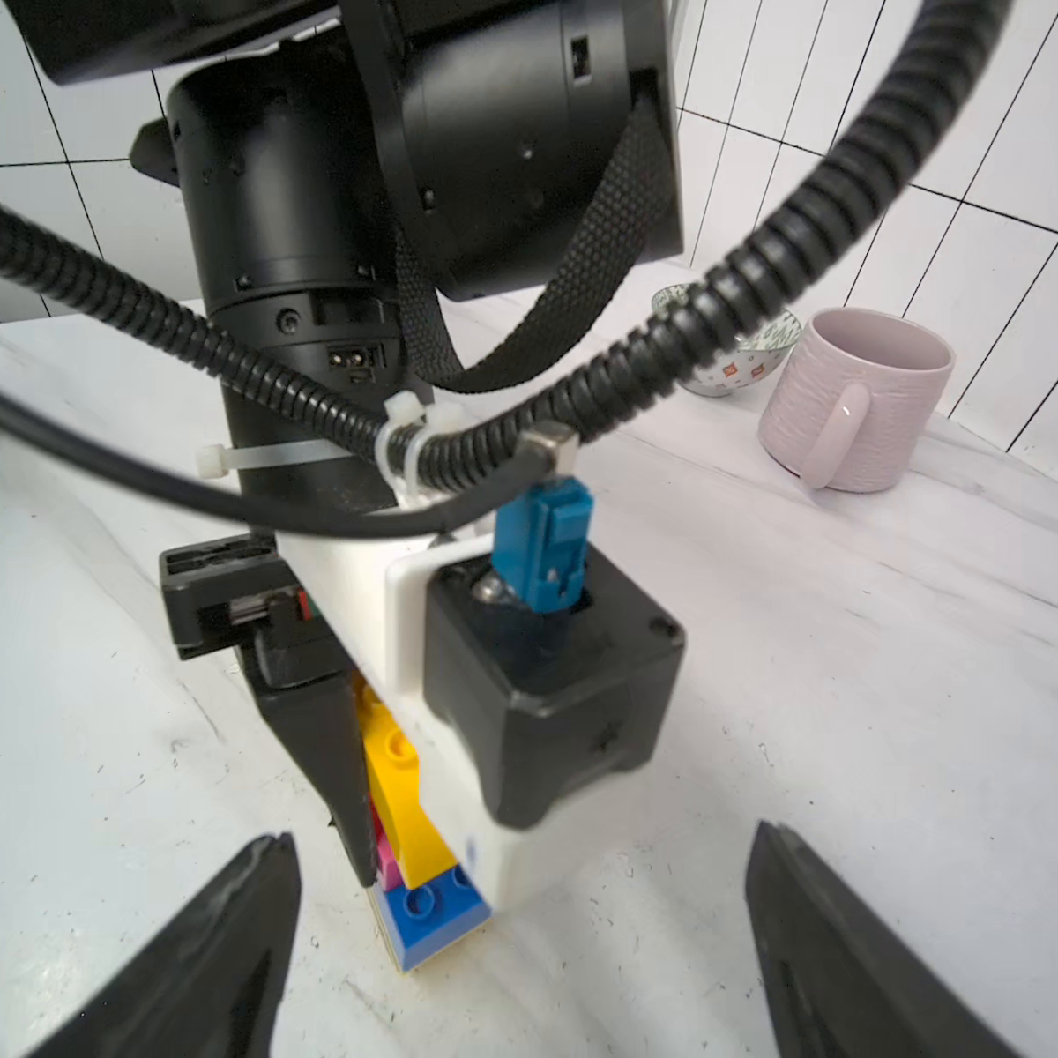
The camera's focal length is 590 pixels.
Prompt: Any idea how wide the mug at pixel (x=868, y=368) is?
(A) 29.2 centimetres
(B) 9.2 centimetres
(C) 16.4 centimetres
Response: B

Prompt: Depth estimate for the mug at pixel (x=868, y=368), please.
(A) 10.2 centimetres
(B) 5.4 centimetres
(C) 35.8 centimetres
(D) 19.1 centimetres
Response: C

